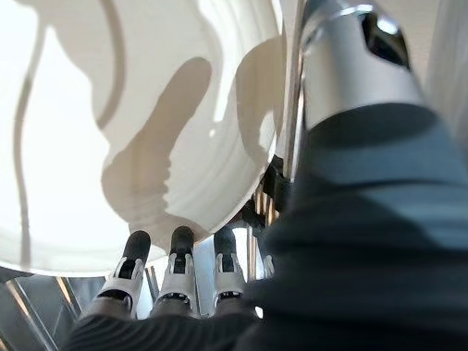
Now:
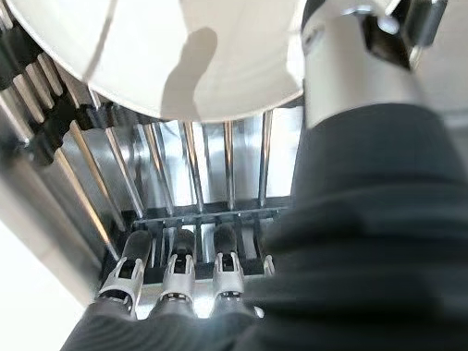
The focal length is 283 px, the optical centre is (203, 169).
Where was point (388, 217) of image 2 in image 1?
on the gripper
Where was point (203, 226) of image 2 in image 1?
out of view
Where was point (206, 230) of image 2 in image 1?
out of view
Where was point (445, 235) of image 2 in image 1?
on the gripper
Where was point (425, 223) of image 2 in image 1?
on the gripper
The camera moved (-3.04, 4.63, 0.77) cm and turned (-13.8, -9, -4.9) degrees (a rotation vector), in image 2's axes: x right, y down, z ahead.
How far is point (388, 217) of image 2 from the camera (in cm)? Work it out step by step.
Match in image 1: it moves with the camera, so can't triangulate
Depth by eye ≈ 4.9 cm
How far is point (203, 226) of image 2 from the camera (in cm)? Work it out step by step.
Match in image 1: out of view, so can't triangulate
Depth by eye ≈ 29.0 cm
